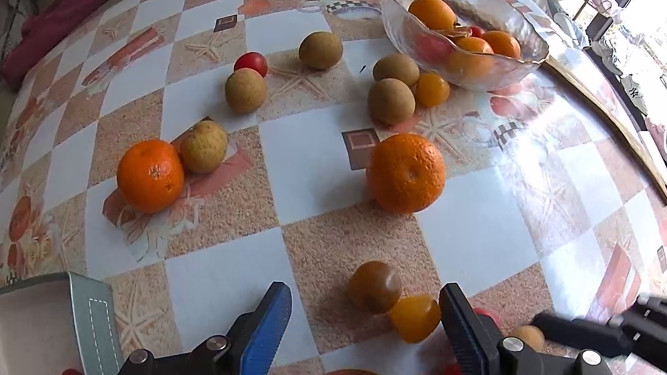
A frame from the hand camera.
If I crop a thin strip at a time from the left side, which of the smaller orange at <150, 176> or the brownish tomato at <374, 285> stays in the picture longer? the brownish tomato
If the brownish tomato at <374, 285> tows the smaller orange at <150, 176> behind it, which way is the pair heading in the image, right or left? right
If a gripper meant to grasp the rightmost of the pale speckled fruit at <203, 146> or the large dimpled orange at <406, 173> in the image slipped onto the other one, which did it end up grasping? the pale speckled fruit
I want a half-size crop that excludes the pale speckled fruit at <203, 146>. Which half do I discard, left or right? left
